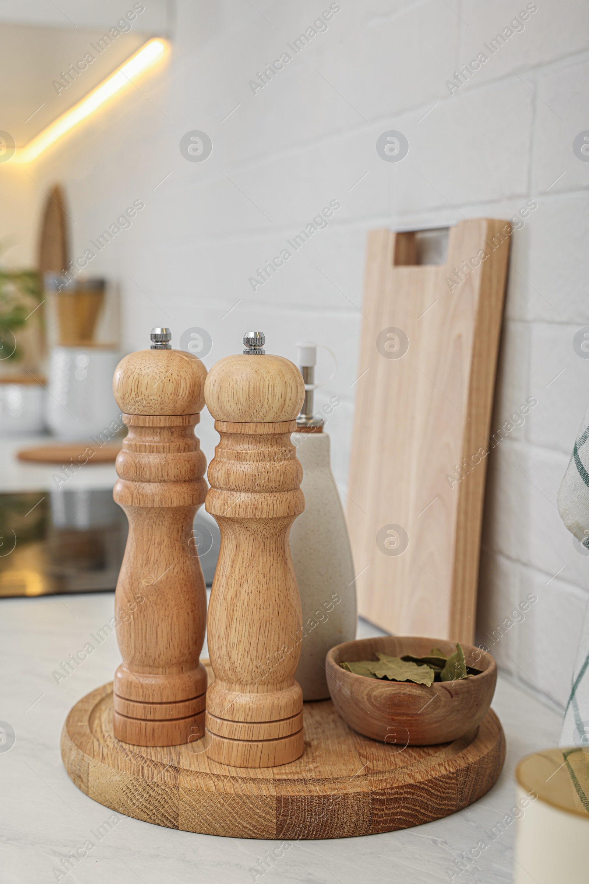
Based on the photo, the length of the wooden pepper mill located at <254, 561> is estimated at 0.21 metres.
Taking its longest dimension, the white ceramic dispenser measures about 0.20 metres.
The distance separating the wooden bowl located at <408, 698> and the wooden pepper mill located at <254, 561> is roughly 0.10 metres.
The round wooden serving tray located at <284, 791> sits 0.62 metres from the camera.
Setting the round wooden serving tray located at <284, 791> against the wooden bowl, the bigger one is the round wooden serving tray.
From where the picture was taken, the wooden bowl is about 0.65 metres away.
